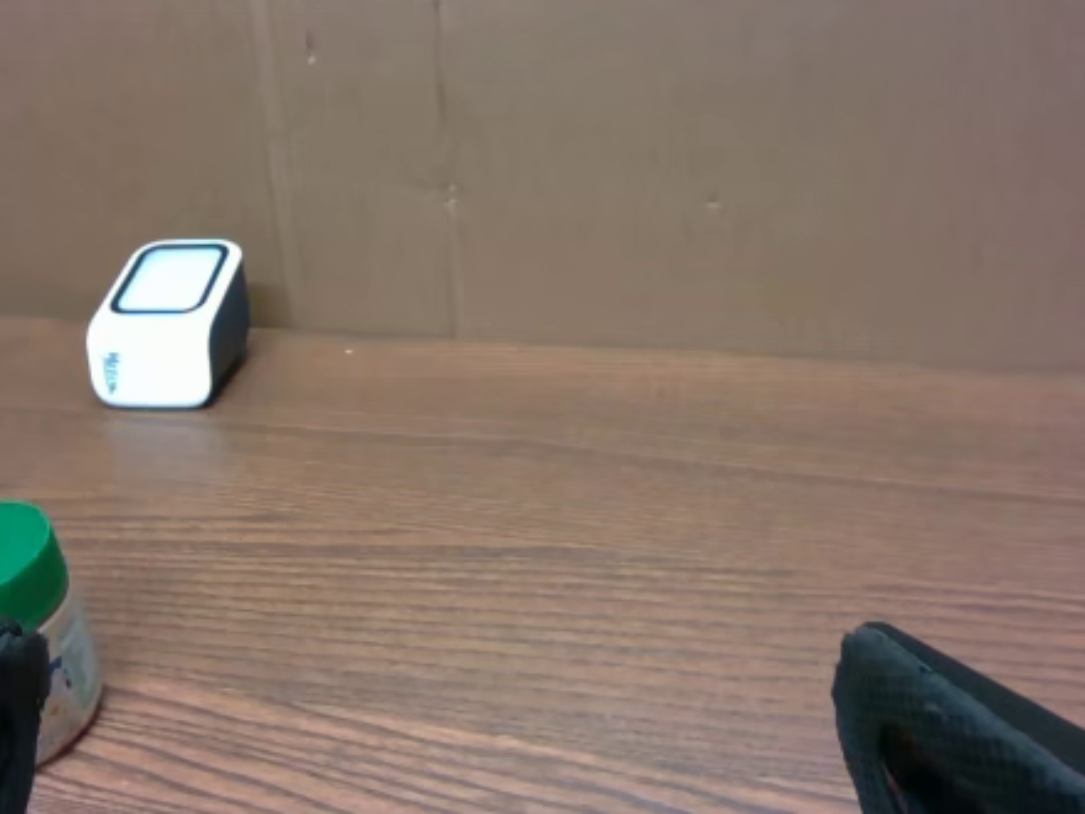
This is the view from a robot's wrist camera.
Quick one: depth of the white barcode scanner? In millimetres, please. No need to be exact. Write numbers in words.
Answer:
five hundred forty-nine millimetres
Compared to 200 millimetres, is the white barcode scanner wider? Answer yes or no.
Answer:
no
